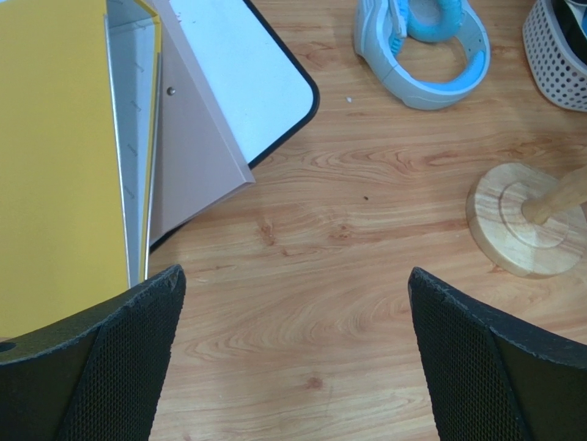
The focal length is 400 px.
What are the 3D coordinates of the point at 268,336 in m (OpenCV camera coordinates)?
(-0.026, 0.122, 0.418)

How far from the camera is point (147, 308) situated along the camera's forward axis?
0.371ft

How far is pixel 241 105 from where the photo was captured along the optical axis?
37.1cm

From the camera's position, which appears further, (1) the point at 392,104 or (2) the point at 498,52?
(2) the point at 498,52

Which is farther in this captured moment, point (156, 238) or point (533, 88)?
point (533, 88)

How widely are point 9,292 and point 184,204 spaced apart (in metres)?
0.168

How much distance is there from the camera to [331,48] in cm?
59.2

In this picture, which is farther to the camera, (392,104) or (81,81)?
(392,104)

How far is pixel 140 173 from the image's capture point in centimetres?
34.4

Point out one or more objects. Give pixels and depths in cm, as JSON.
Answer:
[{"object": "yellow folder", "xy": [11, 165], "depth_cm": 33.4}]

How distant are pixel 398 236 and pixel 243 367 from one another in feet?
0.772

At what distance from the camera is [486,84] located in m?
0.605

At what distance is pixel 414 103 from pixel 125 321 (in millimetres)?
531

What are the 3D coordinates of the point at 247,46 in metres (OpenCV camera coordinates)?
(-0.042, -0.160, 0.368)

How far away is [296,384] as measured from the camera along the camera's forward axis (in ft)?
1.319

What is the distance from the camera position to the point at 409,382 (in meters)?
0.417

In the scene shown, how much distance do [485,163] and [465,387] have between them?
0.514 m

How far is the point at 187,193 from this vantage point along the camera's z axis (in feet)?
1.190
